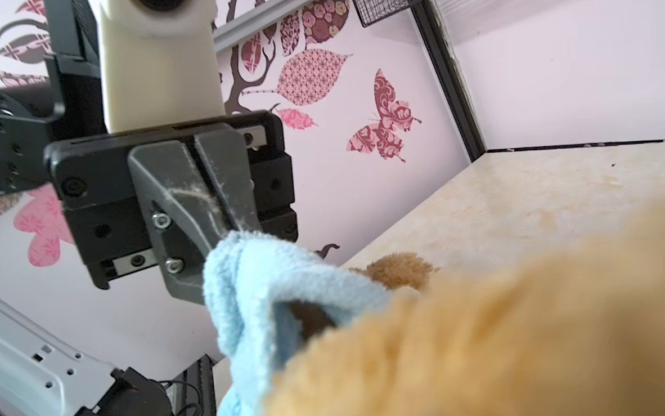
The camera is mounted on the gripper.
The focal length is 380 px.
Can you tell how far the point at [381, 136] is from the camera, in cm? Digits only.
83.3
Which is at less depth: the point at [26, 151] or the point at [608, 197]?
point at [26, 151]
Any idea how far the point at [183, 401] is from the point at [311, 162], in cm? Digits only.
46.0
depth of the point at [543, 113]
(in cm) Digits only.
70.6
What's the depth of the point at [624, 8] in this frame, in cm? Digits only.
52.1
